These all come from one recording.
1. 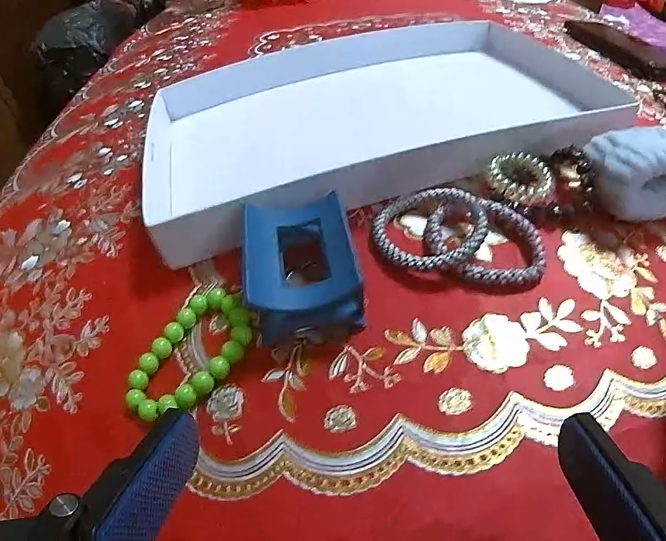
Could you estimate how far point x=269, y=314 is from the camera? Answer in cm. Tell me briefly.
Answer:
Somewhere near 18.4 cm.
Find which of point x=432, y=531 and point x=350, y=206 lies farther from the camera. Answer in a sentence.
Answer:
Point x=350, y=206 is deeper.
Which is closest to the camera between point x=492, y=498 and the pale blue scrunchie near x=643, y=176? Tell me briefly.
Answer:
Point x=492, y=498, by the look of it.
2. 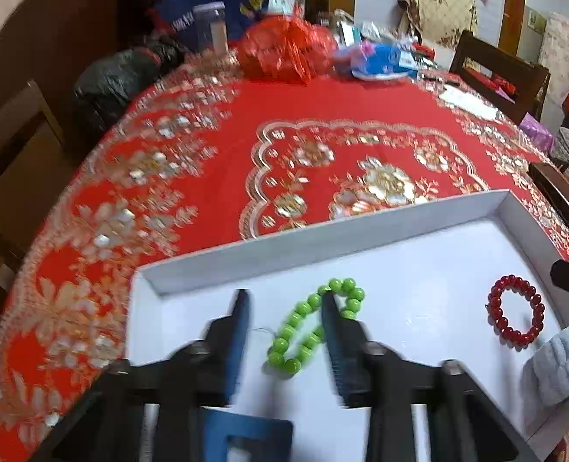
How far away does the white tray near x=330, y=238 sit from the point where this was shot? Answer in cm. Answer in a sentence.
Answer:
It's about 18.0 cm away.
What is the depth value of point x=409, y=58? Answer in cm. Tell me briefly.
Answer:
Depth: 55.3 cm.
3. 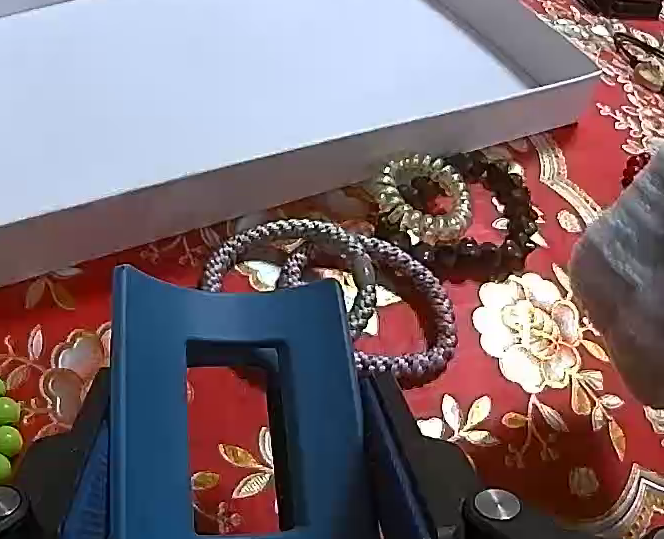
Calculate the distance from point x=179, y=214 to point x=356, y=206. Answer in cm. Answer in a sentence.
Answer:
It comes to 7.2 cm.
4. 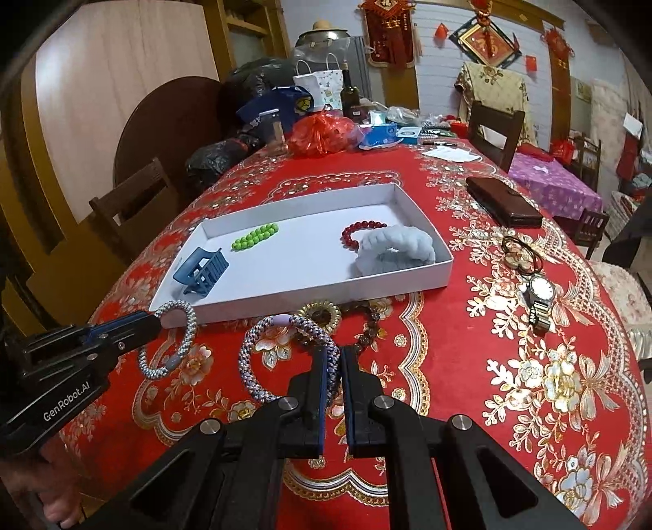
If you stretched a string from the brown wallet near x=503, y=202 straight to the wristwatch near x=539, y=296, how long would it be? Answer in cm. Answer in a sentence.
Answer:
The distance is about 20.3 cm.
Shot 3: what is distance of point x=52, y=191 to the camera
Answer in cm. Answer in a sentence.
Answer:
I'd say 22.1 cm.
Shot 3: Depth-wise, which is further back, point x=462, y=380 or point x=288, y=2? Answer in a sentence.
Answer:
Point x=288, y=2 is deeper.
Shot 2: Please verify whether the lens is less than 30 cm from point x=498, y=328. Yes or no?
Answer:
Yes.
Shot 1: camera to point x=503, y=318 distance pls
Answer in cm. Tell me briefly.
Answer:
Roughly 17.8 cm.
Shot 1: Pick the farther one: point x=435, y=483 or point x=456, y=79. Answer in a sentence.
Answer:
Point x=456, y=79 is farther.
